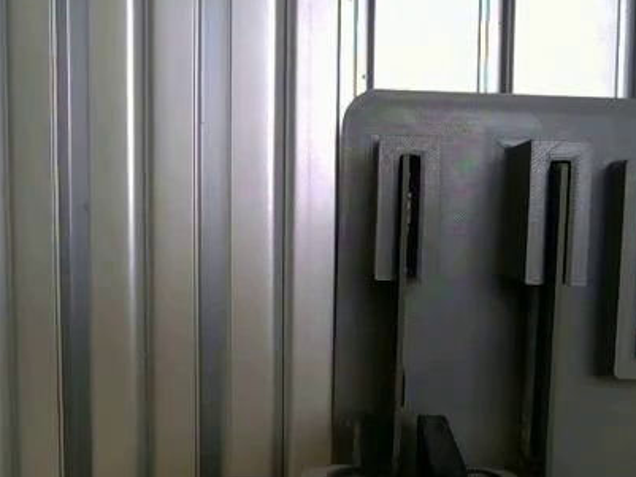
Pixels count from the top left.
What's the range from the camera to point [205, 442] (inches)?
roughly 7.2 inches
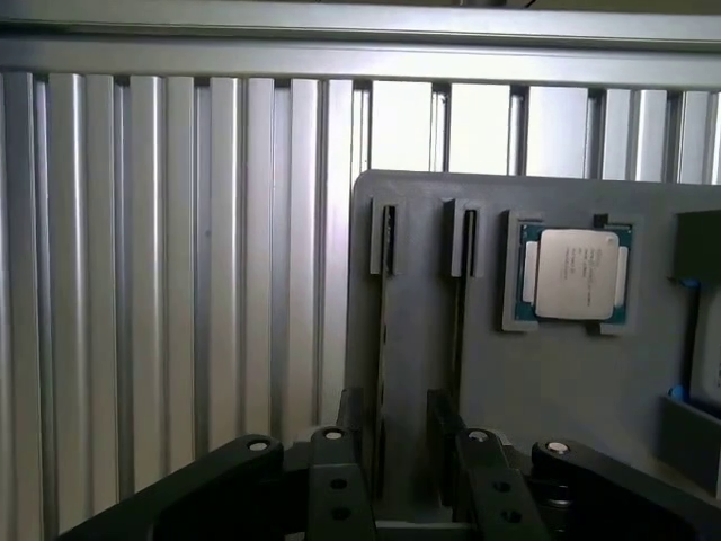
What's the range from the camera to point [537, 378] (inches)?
roughly 8.8 inches
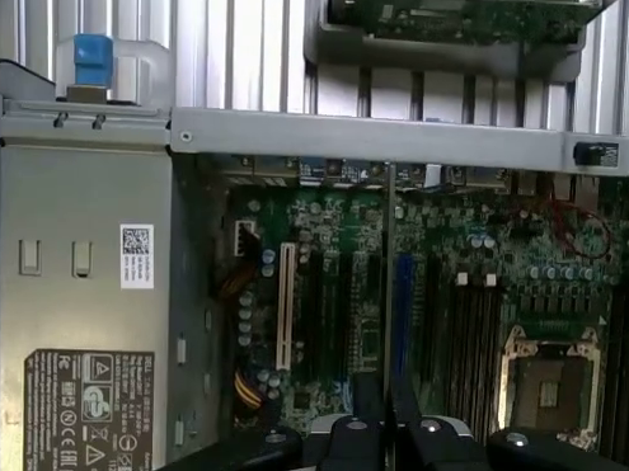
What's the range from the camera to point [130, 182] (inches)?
roughly 7.9 inches
